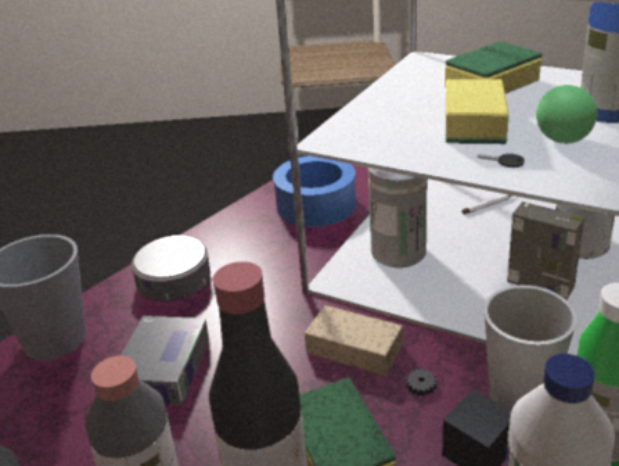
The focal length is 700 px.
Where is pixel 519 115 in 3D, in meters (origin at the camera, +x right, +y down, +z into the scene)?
(0.224, -0.124, 0.721)

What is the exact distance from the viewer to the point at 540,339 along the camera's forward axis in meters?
0.62

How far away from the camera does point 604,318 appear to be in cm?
50.3

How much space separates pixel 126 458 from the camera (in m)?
0.52

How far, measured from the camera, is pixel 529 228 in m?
0.71

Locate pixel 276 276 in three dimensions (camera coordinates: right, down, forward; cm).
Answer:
(-3.7, 4.9, 81.6)

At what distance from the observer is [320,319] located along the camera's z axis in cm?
70.6

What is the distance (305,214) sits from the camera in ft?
2.92

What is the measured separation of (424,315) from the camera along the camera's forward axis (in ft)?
2.40

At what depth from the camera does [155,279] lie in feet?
2.54

